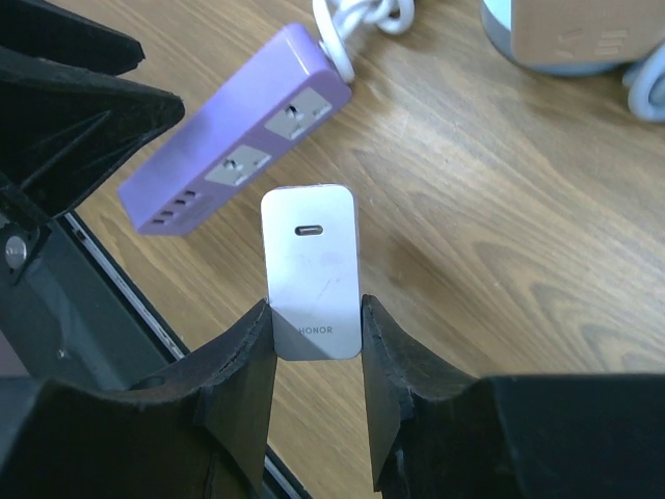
Looking at this photo, would you say the spot at pixel [132, 449] is nearer to the camera than the spot at pixel [345, 134]?
=> yes
distance camera the spot at pixel [377, 425]
=> Its depth is about 9.1 cm.
Let me know the depth of the spot at pixel [244, 282].
=> Approximately 28.0 cm.
Need depth of the spot at pixel [310, 371] from the camera.
=> Its depth is about 25.9 cm.
From the camera, how far is the spot at pixel [30, 284]?
=> It's about 37.3 cm away.
